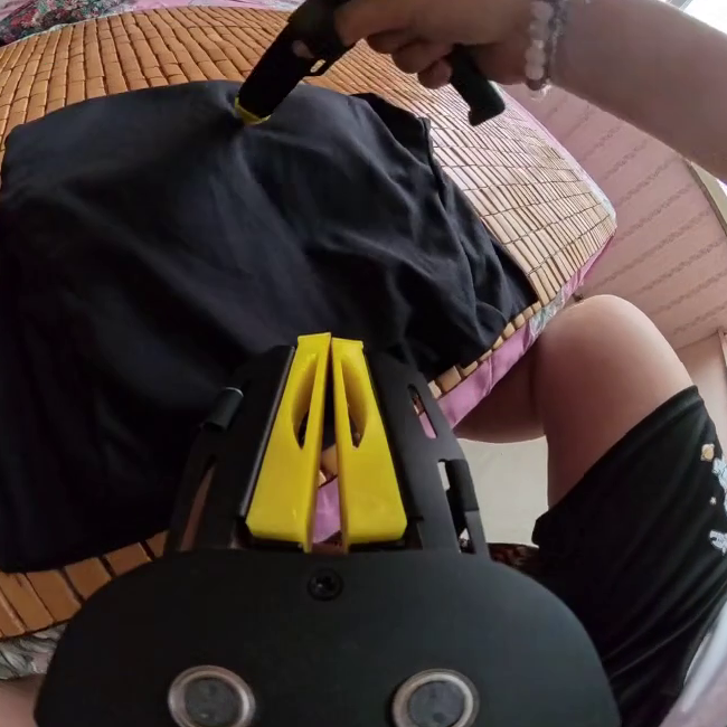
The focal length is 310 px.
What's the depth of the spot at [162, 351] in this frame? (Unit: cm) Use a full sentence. The spot at [162, 351] is at a depth of 12.5 cm.
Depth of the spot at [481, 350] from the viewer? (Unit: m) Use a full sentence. The spot at [481, 350] appears at a camera distance of 0.209 m.
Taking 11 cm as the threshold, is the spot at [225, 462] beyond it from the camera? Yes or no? No.
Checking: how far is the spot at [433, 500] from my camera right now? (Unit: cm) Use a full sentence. The camera sees the spot at [433, 500] at a depth of 7.0 cm.
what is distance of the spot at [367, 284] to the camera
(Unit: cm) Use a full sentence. From where the picture was taken, the spot at [367, 284] is about 18.3 cm away.
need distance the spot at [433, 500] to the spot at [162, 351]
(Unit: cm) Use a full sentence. As the crow flies, the spot at [433, 500] to the spot at [162, 351] is 12.6 cm.
